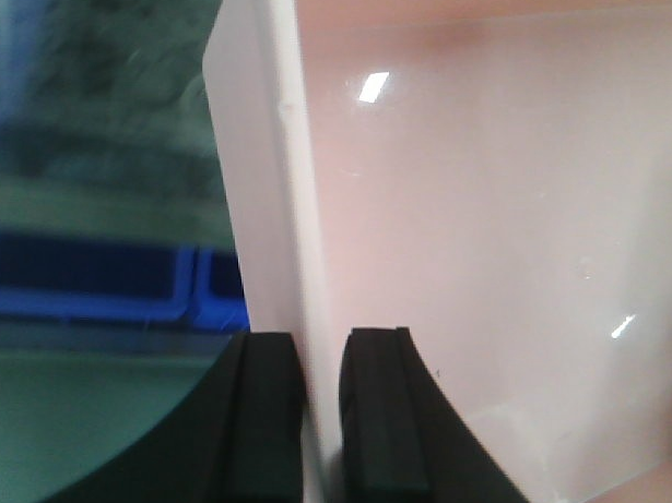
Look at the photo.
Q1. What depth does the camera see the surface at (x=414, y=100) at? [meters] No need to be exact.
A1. 0.20

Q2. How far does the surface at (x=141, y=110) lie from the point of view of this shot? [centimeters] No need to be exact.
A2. 31

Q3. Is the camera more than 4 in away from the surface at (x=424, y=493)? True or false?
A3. false

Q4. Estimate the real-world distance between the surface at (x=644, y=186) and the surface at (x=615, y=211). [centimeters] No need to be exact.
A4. 2

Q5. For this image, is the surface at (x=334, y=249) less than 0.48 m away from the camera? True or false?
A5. true

